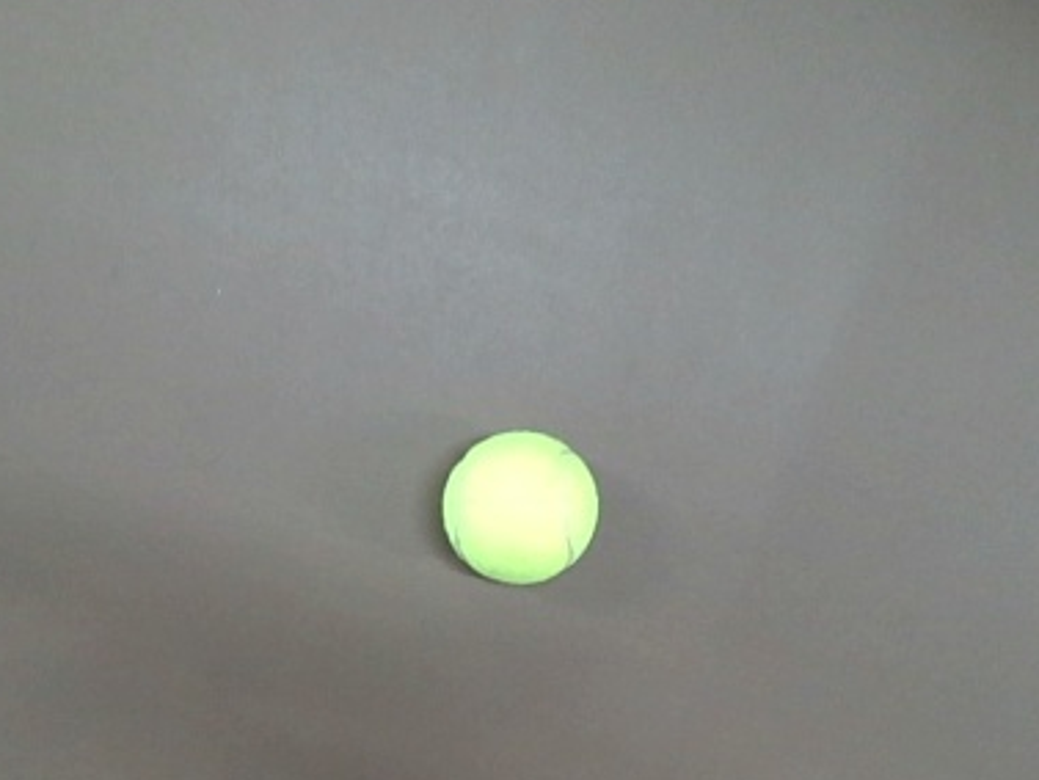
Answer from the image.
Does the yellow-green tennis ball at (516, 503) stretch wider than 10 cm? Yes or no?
No
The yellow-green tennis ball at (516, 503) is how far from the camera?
Around 44.3 cm
